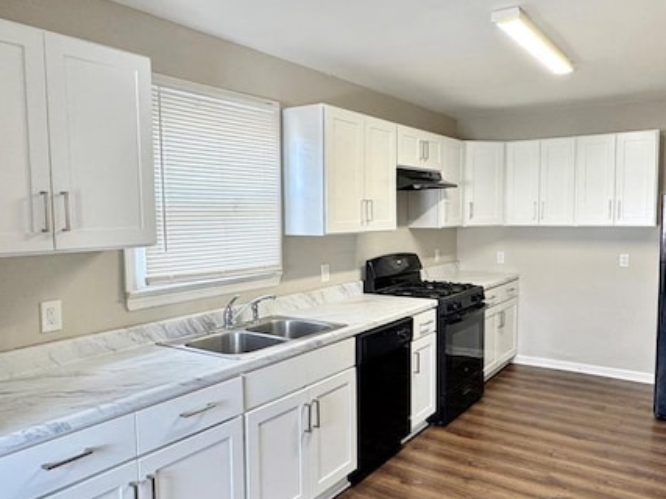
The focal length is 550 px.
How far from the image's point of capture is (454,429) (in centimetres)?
383

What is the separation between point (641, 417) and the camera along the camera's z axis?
395 centimetres

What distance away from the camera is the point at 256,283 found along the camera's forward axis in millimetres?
3311

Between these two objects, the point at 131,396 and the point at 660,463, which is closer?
the point at 131,396

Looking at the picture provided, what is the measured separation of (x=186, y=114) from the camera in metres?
2.90

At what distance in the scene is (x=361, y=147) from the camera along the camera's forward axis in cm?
362

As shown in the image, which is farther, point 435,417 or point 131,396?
point 435,417

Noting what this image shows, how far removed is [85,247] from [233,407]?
2.79ft

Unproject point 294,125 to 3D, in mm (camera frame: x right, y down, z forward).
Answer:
(-232, -755, 3402)

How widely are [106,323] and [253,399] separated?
2.52ft

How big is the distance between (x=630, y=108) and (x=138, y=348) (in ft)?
14.4

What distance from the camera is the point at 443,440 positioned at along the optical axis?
365 centimetres

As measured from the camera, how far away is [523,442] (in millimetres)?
3582

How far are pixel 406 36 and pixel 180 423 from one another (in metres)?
2.22

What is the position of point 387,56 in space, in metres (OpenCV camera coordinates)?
(0.34, -1.17, 3.36)

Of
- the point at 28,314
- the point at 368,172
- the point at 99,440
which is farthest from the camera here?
the point at 368,172

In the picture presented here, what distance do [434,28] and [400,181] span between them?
5.46 feet

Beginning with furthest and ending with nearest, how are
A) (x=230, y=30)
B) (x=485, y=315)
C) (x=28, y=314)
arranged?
(x=485, y=315) → (x=230, y=30) → (x=28, y=314)

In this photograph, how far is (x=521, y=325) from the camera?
5357 mm

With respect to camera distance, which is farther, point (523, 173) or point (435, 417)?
point (523, 173)

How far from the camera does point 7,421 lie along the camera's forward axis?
67.5 inches

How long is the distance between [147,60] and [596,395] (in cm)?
411

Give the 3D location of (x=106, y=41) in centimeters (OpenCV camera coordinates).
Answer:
(-101, -93, 256)
